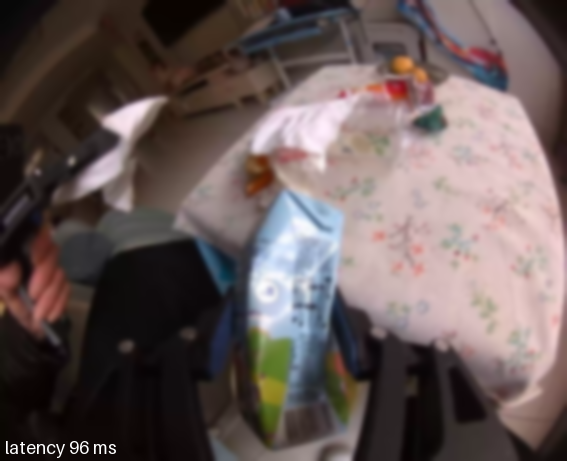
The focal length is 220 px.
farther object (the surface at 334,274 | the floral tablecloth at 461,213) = floral tablecloth at 461,213
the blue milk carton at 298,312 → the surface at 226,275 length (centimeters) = 31.6
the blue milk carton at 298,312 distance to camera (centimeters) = 8.8
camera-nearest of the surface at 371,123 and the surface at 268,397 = surface at 268,397
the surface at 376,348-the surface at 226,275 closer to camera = surface at 376,348
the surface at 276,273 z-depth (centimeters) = 9.0
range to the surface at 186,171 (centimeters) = 138.2
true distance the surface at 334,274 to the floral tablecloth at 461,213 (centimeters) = 14.4
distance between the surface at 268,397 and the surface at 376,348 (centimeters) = 4.8
